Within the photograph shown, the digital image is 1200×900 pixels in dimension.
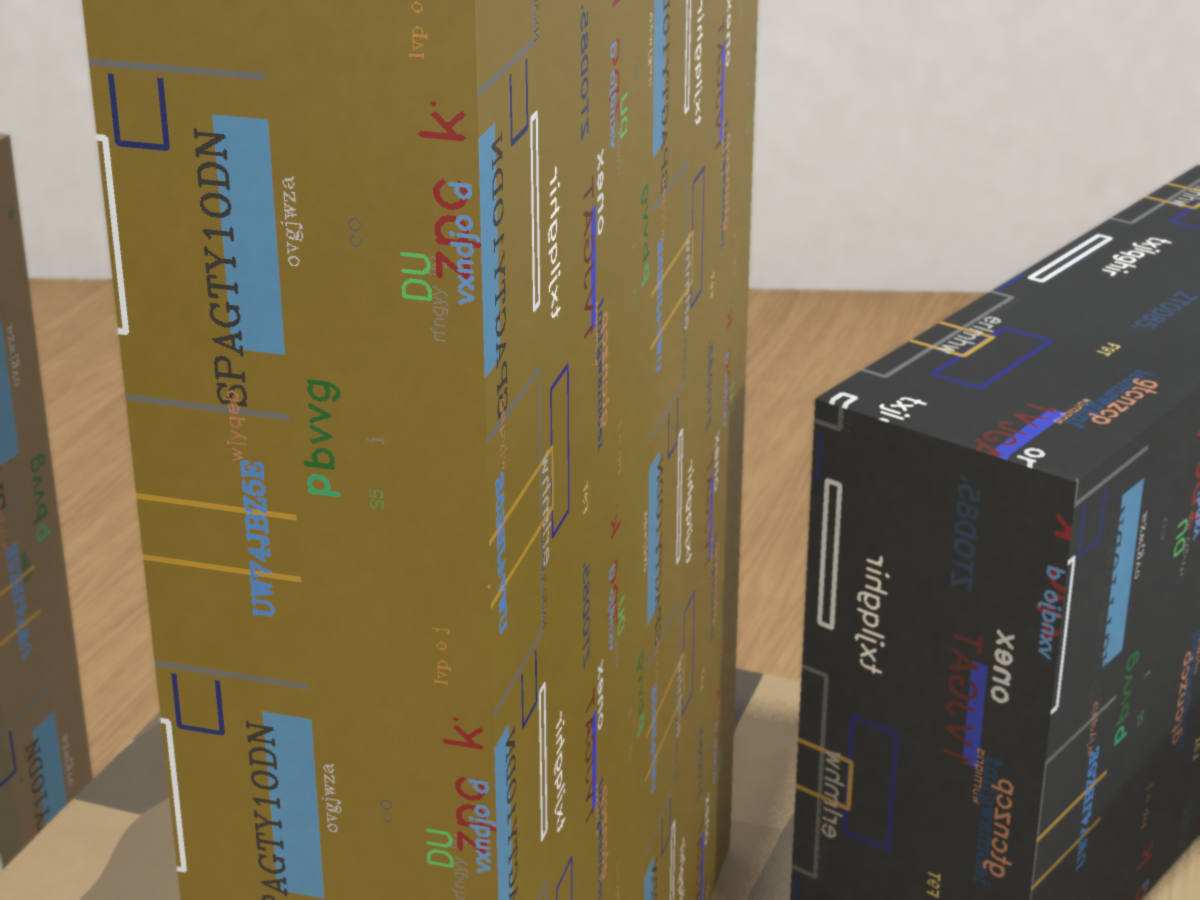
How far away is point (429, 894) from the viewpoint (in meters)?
0.346

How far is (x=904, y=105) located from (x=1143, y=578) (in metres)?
2.410

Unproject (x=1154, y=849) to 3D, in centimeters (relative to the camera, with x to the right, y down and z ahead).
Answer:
(13.8, 9.9, 53.8)

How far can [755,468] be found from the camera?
2.471m

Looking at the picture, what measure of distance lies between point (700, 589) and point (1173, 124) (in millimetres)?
2493

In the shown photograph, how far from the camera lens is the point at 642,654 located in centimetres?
42.7

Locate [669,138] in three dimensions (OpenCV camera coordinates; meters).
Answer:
(0.013, -0.057, 0.395)

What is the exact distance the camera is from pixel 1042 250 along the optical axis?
290.5 centimetres

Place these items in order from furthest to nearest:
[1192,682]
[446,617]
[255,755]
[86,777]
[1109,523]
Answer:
[86,777], [1192,682], [1109,523], [255,755], [446,617]

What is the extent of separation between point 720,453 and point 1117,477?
0.088 m

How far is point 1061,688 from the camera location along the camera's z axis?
45.5 cm

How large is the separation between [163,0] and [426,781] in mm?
125

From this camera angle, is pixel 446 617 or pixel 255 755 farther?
pixel 255 755

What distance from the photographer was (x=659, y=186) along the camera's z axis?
0.392 m

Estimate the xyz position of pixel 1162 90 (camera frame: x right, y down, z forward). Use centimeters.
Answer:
(72.8, -46.5, 280.0)

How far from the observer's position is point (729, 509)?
50.1 cm

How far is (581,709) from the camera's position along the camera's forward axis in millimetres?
382

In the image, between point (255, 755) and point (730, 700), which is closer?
point (255, 755)

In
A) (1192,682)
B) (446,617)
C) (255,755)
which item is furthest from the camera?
(1192,682)

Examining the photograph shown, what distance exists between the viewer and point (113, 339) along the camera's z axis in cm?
279.4

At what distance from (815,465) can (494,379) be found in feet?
0.579

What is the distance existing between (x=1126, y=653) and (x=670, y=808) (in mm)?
107
